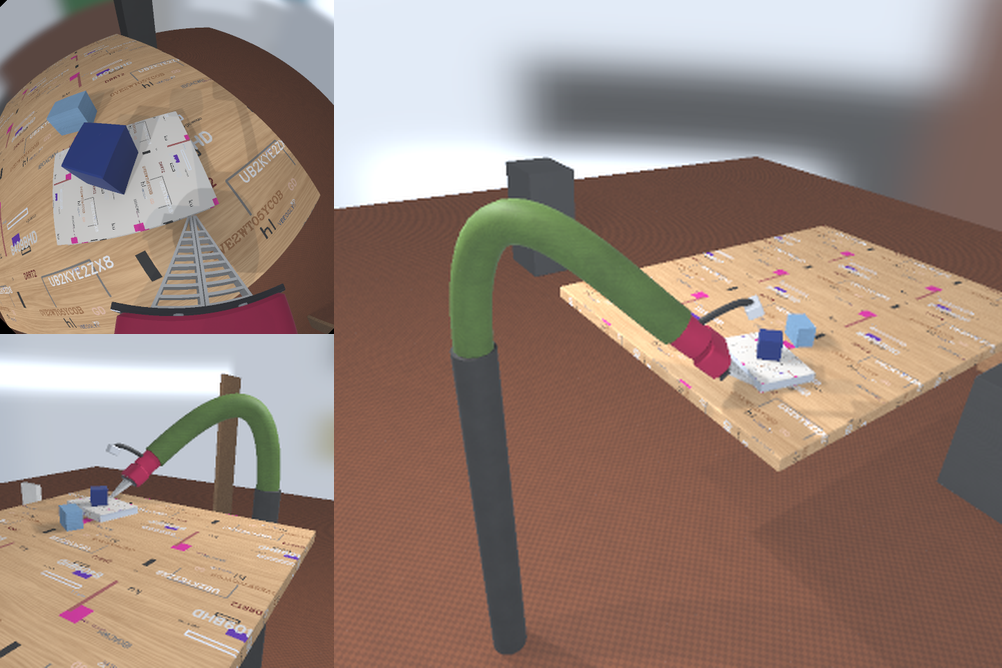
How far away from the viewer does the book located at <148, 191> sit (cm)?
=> Around 13.4 cm.
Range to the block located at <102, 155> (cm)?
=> Around 9.8 cm.
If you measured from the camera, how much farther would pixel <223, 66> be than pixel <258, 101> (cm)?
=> Around 40.2 cm.
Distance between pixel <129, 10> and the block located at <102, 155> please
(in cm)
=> Around 119.4 cm.
